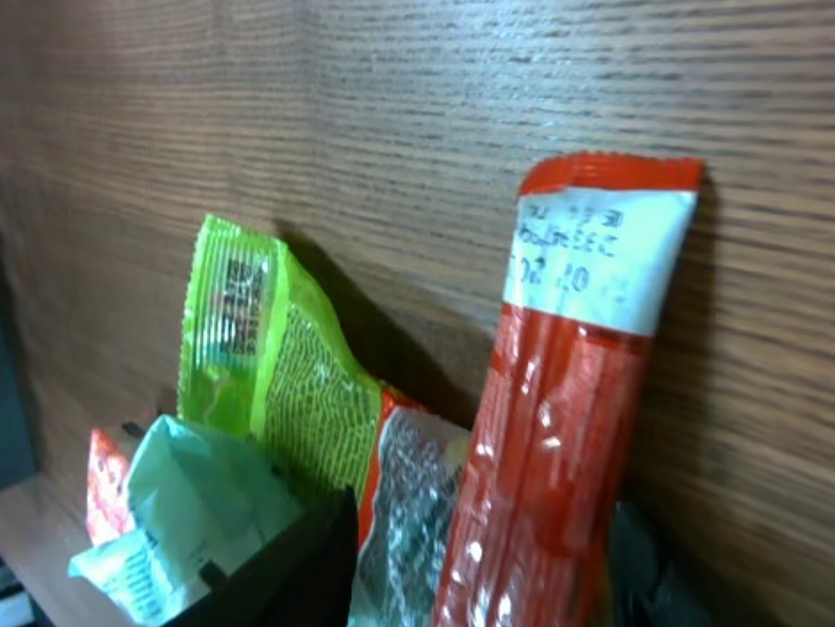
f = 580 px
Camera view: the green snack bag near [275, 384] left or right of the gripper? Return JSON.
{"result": "left"}
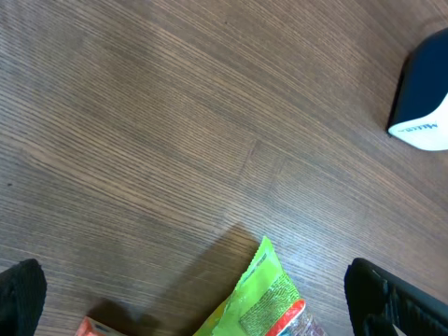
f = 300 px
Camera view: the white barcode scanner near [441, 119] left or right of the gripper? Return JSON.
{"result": "right"}
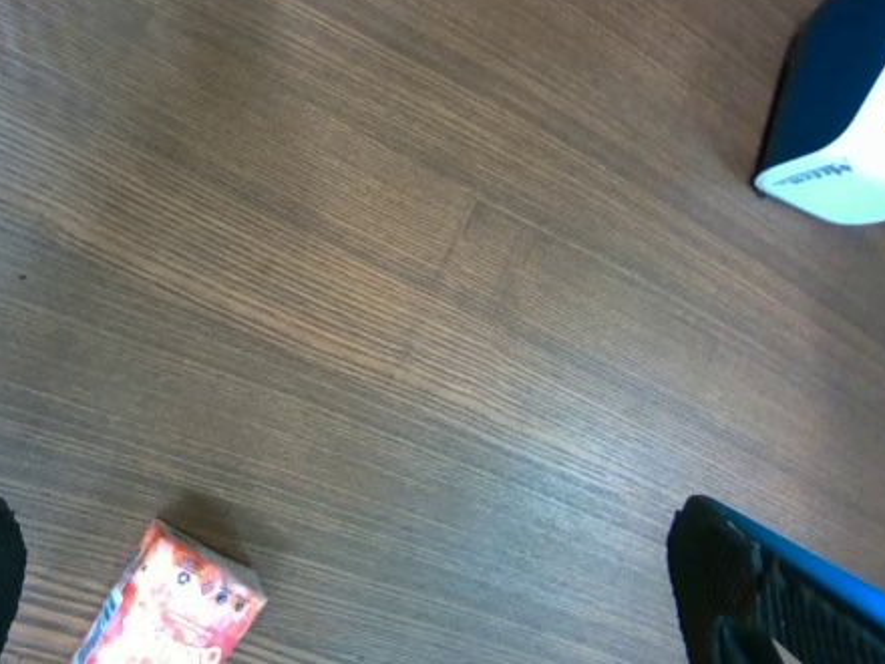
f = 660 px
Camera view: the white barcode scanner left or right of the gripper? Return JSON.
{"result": "right"}
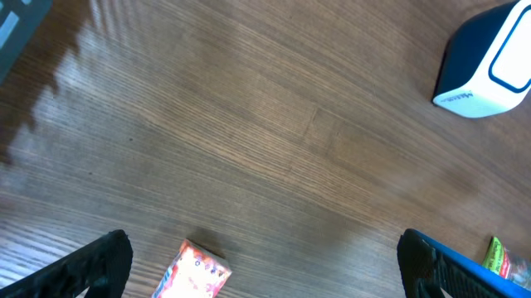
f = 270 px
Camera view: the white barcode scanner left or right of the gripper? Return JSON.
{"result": "right"}
